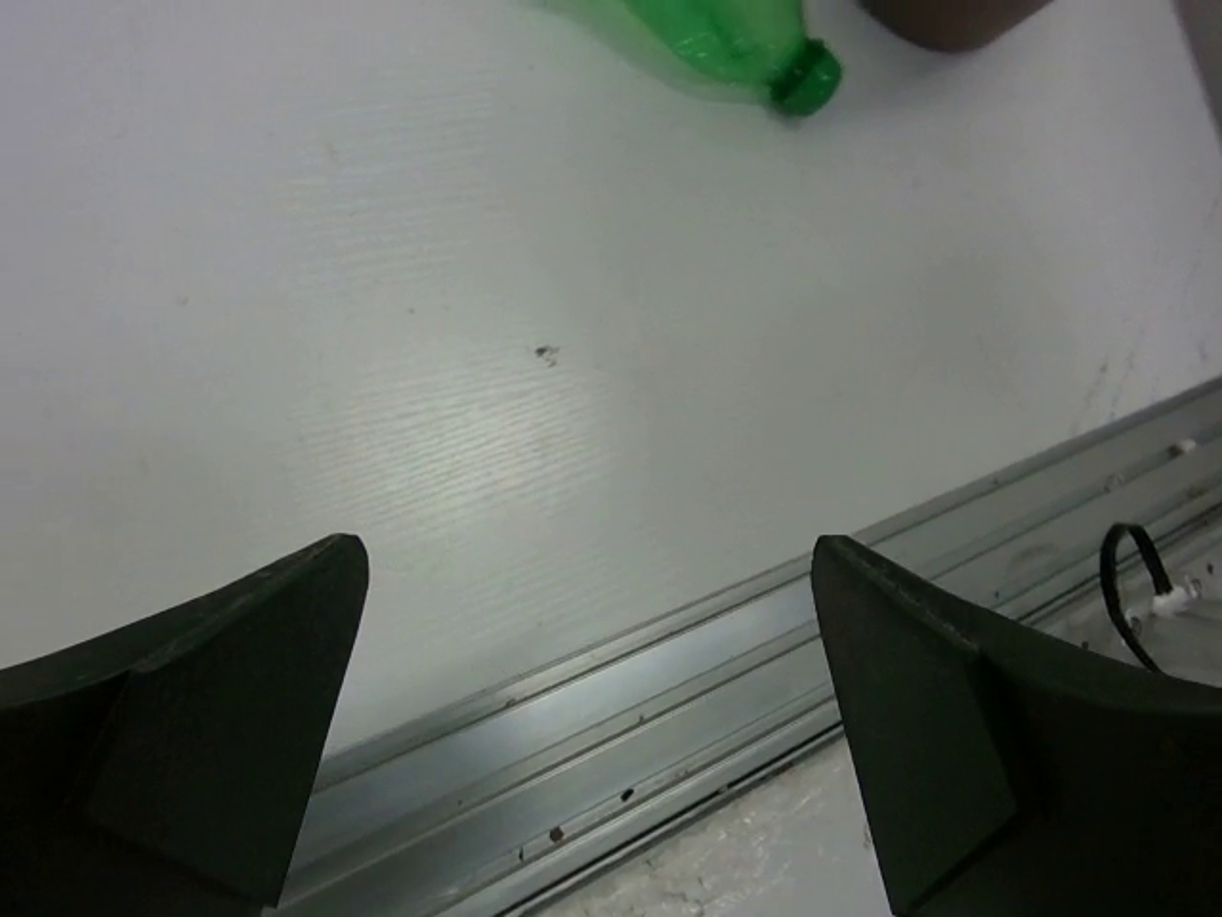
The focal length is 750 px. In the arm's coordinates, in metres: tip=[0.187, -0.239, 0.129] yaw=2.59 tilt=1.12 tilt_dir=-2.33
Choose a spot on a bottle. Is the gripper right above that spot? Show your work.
Bottle: at (745, 42)
Going straight down, the gripper lands at: (457, 581)
Offset right in the picture ≈ 0.109 m
Offset up in the picture ≈ 0.231 m
Picture right, in the arm's axes = (cos(yaw), sin(yaw)) = (cos(2.59), sin(2.59)) = (-0.852, 0.524)
Picture up, in the arm's axes = (-sin(yaw), cos(yaw)) = (-0.524, -0.852)
Move = offset right × picture right + offset up × picture up = 0.109 × (-0.852, 0.524) + 0.231 × (-0.524, -0.852) = (-0.214, -0.140) m
Target = tip + move = (0.187, -0.239) + (-0.214, -0.140) = (-0.027, -0.379) m
Length of the move = √((-0.214)² + (-0.140)²) = 0.256 m
Lined up (within 0.02 m)? 0.256 ≥ 0.02, so no
